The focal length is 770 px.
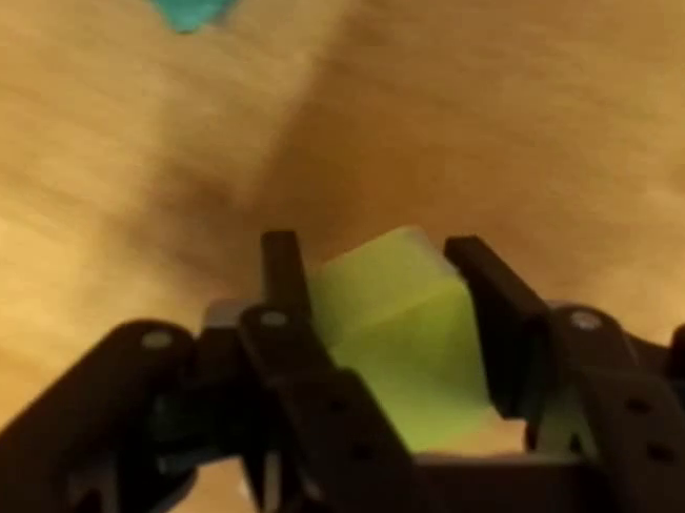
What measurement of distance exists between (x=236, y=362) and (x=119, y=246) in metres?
0.086

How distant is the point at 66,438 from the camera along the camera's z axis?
9.3 centimetres

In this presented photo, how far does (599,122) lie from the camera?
7.43 inches

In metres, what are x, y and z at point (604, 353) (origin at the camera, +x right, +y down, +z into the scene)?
(0.039, 0.015, 0.123)

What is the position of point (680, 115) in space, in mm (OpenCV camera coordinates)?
(77, -33, 189)

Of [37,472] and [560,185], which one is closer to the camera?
[37,472]

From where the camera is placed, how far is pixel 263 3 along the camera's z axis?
0.173 m

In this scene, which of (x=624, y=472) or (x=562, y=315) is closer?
(x=624, y=472)

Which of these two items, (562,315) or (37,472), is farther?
(562,315)

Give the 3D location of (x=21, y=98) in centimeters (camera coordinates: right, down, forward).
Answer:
(-7.7, -3.8, 17.7)

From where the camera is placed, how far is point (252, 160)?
0.187m

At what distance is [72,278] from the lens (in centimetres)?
19.8

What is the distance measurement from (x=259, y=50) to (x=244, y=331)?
80mm

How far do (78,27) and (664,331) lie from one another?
0.546ft

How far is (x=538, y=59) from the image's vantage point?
18.2 cm

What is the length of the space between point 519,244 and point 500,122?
32 millimetres

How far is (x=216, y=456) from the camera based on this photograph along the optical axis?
0.122 m

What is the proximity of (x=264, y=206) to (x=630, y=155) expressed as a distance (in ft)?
0.289

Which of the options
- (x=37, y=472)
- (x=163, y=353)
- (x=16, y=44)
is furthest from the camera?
(x=16, y=44)

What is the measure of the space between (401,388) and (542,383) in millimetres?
35

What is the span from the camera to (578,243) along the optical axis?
0.201 m

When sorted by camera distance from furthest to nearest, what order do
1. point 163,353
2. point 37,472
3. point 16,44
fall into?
point 16,44
point 163,353
point 37,472

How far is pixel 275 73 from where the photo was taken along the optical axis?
0.588ft
